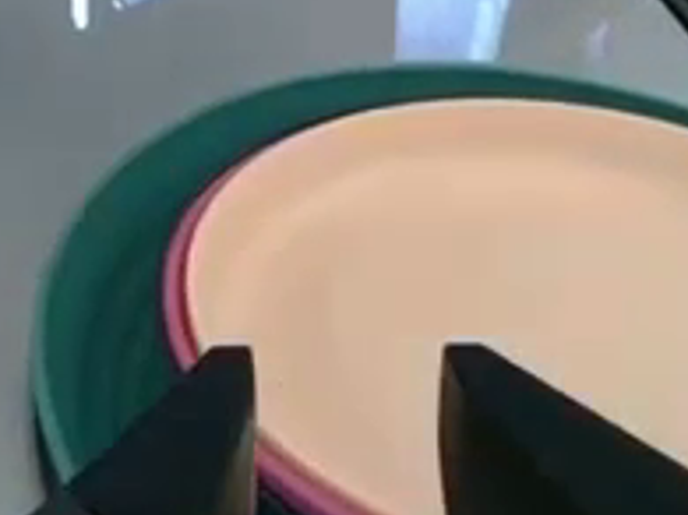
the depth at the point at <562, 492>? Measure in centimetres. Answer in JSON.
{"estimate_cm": 7.8}
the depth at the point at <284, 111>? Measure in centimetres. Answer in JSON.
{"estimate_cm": 35.0}
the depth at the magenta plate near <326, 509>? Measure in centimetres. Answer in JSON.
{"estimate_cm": 21.4}
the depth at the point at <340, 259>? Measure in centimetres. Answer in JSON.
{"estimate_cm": 31.1}
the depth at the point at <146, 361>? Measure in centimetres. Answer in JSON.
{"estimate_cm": 28.1}
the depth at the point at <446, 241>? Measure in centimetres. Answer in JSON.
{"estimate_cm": 32.6}
